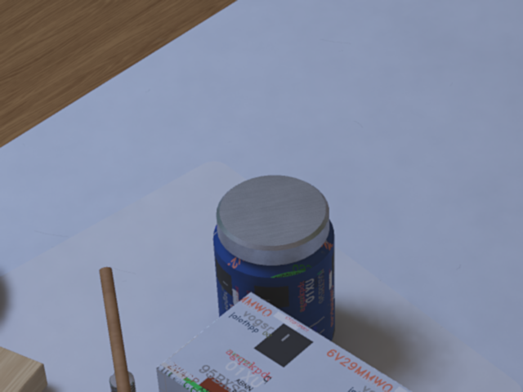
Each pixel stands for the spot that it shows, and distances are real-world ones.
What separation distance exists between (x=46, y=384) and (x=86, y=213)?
154 millimetres

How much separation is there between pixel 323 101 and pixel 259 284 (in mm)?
280

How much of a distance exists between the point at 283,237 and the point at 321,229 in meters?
0.02

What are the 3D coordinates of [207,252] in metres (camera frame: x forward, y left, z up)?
(0.976, 0.035, -0.037)

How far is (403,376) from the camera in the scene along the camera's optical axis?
0.89 m

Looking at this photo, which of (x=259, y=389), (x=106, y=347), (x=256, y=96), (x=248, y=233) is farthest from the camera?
(x=256, y=96)

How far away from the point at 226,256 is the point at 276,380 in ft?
0.30

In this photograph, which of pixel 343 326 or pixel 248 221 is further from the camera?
pixel 343 326

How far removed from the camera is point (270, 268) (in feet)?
2.75

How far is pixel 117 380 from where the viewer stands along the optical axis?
0.64m

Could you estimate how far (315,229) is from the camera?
0.84 m

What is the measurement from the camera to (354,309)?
0.93 m

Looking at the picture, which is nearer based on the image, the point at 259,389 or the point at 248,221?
the point at 259,389

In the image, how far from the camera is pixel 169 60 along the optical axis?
3.734 ft

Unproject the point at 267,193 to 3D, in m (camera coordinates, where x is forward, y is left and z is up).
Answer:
(0.863, -0.004, 0.002)

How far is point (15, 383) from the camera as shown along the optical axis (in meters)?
0.87

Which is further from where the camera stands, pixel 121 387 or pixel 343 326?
pixel 343 326

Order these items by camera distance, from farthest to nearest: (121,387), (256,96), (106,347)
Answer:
(256,96)
(106,347)
(121,387)

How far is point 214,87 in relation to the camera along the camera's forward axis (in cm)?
111.0

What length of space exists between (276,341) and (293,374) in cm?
2.6

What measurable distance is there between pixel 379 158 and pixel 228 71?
151mm

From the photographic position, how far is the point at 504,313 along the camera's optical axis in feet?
3.04

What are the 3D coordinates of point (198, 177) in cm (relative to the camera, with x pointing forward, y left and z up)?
(103.3, 4.4, 1.3)
